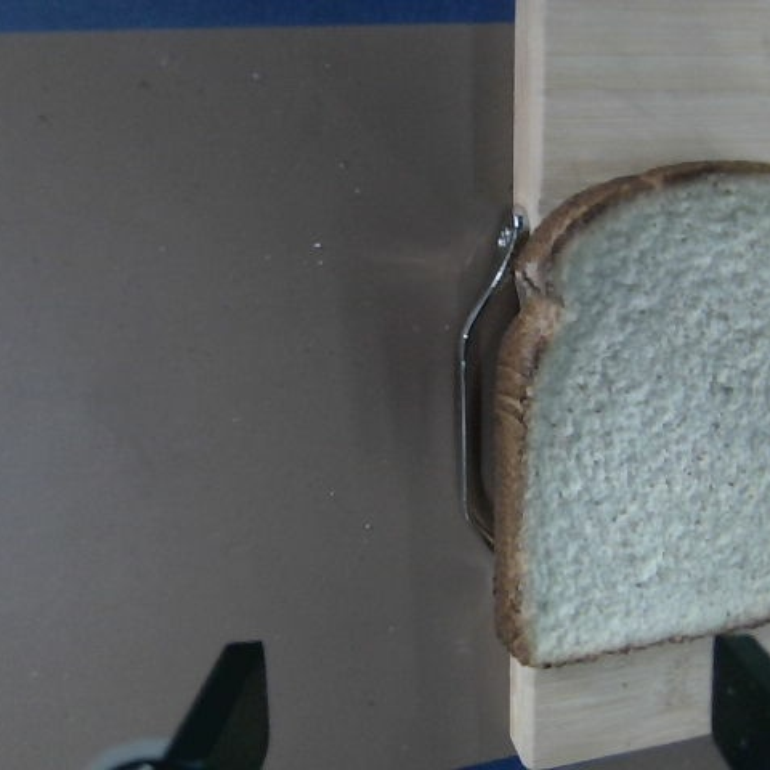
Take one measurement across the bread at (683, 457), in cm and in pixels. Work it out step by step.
Real size ≈ 13.3 cm
Endpoints: (683, 166), (683, 637)
Size in the image = 637 - 166 = 471 px
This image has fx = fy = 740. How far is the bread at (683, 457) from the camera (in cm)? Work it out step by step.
Distance from the camera = focal length × real size / size in the image = 740 × 13.3 / 471 = 20.9 cm
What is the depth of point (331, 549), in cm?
21.7
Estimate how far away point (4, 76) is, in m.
0.167
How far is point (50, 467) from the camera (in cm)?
19.2
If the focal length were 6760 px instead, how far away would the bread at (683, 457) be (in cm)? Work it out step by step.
Distance from the camera = focal length × real size / size in the image = 6760 × 13.3 / 471 = 190.9 cm
